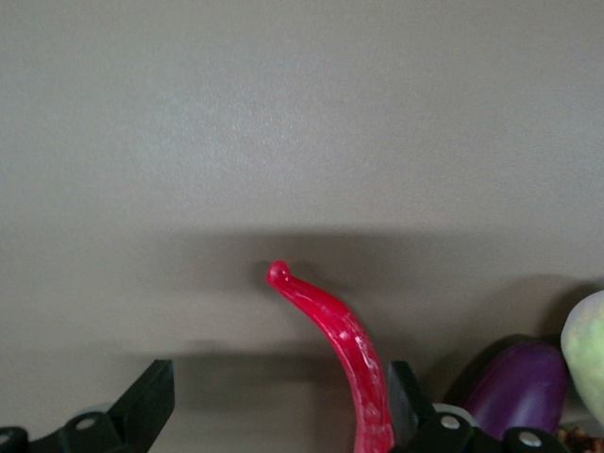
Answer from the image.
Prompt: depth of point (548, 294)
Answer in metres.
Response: Looks like 0.183 m.

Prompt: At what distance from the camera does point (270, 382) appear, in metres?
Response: Somewhere near 0.182 m.

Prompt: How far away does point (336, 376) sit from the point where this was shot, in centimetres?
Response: I'd estimate 18.3 cm.

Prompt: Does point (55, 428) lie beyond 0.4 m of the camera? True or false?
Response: False.

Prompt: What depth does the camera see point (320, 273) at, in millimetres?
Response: Looks like 178 mm.

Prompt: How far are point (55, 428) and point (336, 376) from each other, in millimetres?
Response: approx 142 mm

